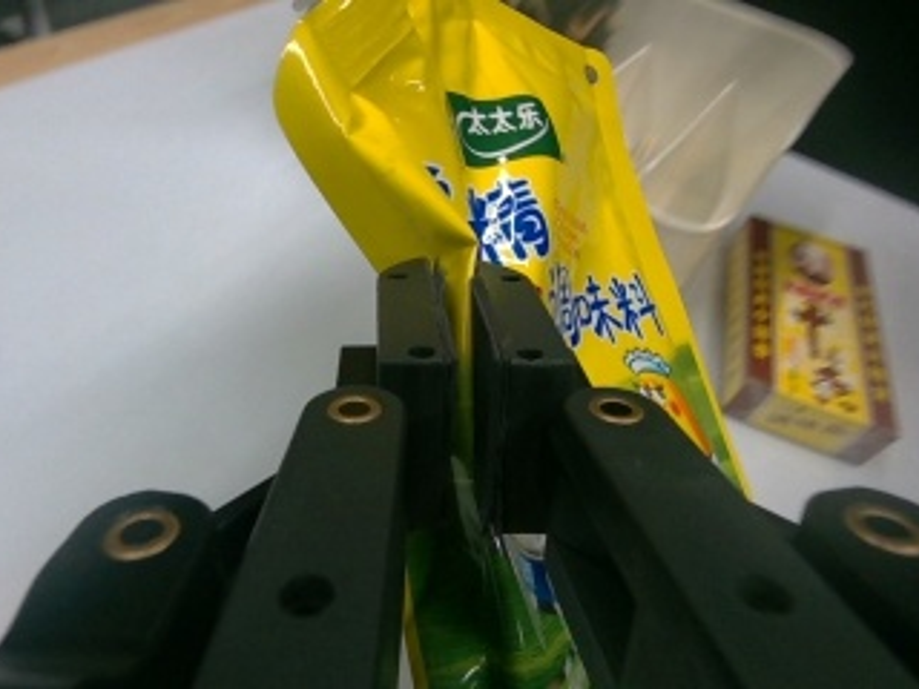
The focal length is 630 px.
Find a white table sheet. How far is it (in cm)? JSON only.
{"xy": [64, 288], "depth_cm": 25.1}
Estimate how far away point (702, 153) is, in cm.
32.8
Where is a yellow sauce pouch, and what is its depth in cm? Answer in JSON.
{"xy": [521, 216], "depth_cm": 13.4}
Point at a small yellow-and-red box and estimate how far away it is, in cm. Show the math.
Location: (811, 337)
Opposite edges: (726, 337), (881, 342)
Size in the image = √((881 − 726)² + (342 − 337)²) = 155 px
Physical size ≈ 6.5 cm
Depth = focal length × physical size ÷ size in the image = 630 × 6.5 ÷ 155 = 26.4 cm
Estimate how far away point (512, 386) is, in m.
0.083
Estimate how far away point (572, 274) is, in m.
0.150
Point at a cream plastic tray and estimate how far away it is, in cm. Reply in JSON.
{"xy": [725, 99], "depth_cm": 31.7}
